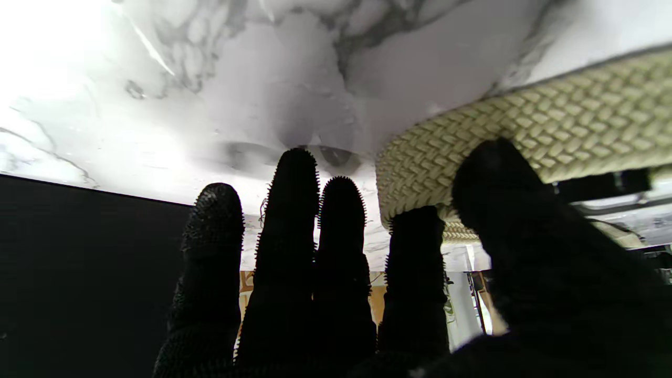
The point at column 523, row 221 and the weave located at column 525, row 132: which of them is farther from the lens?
Of the point at column 523, row 221 and the weave located at column 525, row 132, the one sitting further away is the weave located at column 525, row 132.
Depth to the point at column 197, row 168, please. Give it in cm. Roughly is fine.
Looking through the camera, the point at column 197, row 168 is about 13 centimeters away.
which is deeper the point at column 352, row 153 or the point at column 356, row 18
Of the pair the point at column 352, row 153 and the point at column 356, row 18, the one farther out is the point at column 352, row 153.
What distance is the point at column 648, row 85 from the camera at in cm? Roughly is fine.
Relative to the camera, the point at column 648, row 85 sits at a depth of 8 centimeters.
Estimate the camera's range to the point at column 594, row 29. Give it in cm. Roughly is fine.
The camera depth at the point at column 594, row 29 is 8 centimeters.
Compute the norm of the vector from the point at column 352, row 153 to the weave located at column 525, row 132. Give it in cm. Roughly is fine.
The distance of the point at column 352, row 153 from the weave located at column 525, row 132 is about 7 centimeters.
